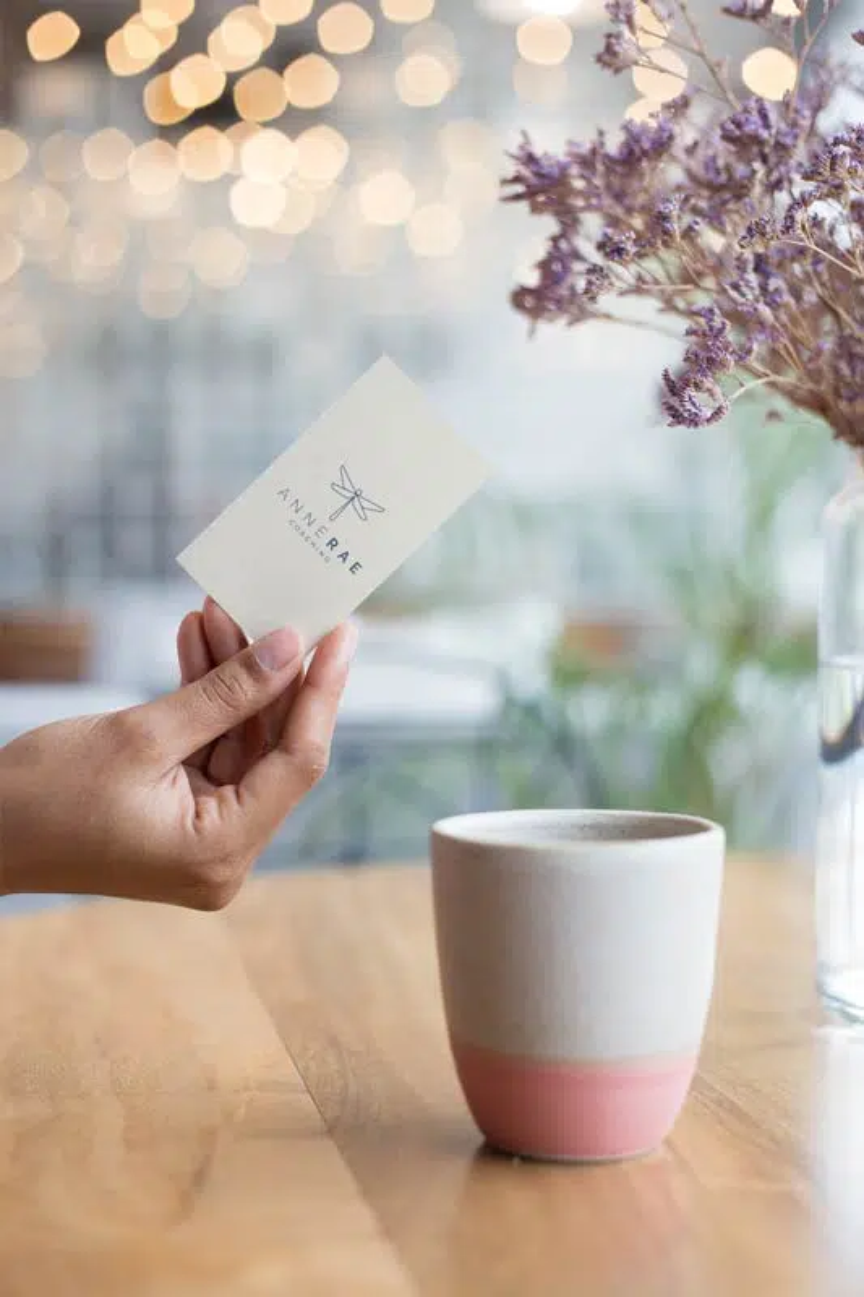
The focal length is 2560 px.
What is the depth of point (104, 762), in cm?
79.6
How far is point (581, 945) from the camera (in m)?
0.702
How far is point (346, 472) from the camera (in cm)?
76.7
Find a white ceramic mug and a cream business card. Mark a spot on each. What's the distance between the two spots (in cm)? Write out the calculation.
White ceramic mug: pixel (577, 973), depth ≈ 70.3 cm
Cream business card: pixel (337, 509), depth ≈ 76.9 cm
Offset in the image plane ≈ 14.8 cm
Depth offset = 76.9 − 70.3 = 6.6 cm
Distance = √(offset in the image plane² + depth offset²) = √(14.8² + 6.6²) = 16.2 cm
